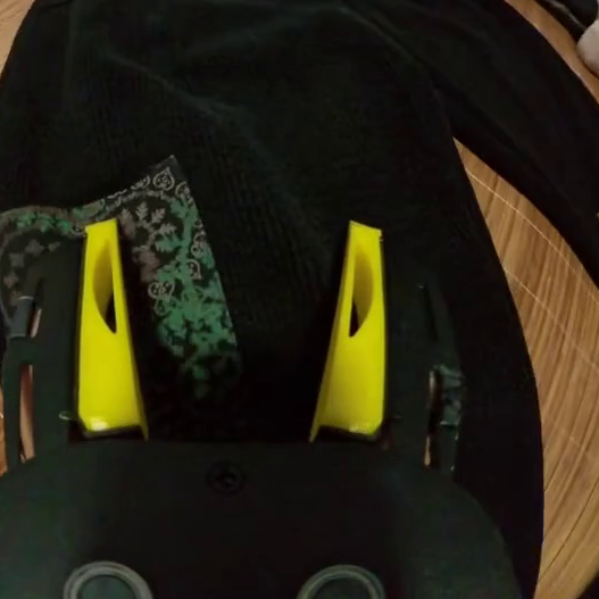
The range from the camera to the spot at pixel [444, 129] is 26.6 cm.
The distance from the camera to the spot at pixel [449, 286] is 24.2 cm.
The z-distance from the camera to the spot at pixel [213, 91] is 22.1 cm.
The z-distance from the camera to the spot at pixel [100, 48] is 19.2 cm.
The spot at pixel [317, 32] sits 24.6 cm from the camera.
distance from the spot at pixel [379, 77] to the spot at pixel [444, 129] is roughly 8.0 cm
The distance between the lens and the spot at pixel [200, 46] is 22.3 cm.
